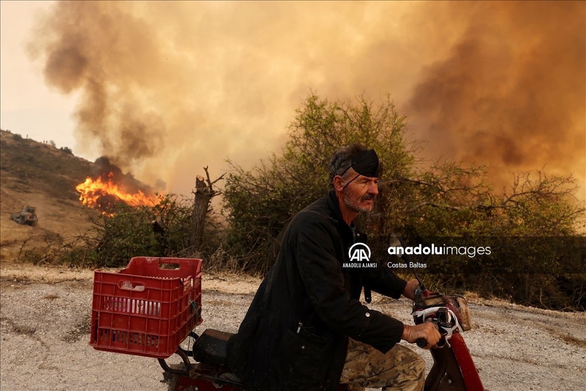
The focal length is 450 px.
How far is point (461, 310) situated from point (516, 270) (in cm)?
900

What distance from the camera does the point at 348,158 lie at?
268cm

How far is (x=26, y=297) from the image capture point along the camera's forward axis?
699 centimetres

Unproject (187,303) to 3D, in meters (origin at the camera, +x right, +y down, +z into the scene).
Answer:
(-0.70, 0.72, 2.97)

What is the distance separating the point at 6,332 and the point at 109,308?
4.23 metres

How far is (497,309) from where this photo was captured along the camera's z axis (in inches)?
294

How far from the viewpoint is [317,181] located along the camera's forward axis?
10797mm

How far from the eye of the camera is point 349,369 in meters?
2.60

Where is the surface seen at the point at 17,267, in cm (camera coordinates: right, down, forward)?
(-588, 153, 951)

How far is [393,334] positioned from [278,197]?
8.84 meters

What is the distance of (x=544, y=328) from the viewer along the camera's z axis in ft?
21.4

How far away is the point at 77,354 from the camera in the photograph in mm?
5211

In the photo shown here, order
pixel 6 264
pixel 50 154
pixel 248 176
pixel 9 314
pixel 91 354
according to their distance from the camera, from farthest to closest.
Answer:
1. pixel 50 154
2. pixel 248 176
3. pixel 6 264
4. pixel 9 314
5. pixel 91 354

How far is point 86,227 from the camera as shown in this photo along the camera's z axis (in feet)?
86.8

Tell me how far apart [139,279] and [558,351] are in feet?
17.6

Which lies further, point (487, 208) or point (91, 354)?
point (487, 208)

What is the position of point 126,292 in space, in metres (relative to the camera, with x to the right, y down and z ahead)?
(-1.01, 0.59, 2.70)

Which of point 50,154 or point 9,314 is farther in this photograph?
point 50,154

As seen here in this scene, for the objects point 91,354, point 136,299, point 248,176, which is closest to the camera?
point 136,299

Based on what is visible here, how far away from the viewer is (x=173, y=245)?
458 inches

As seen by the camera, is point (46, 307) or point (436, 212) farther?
point (436, 212)

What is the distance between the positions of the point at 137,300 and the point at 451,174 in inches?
398

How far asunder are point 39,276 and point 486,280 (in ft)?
31.8
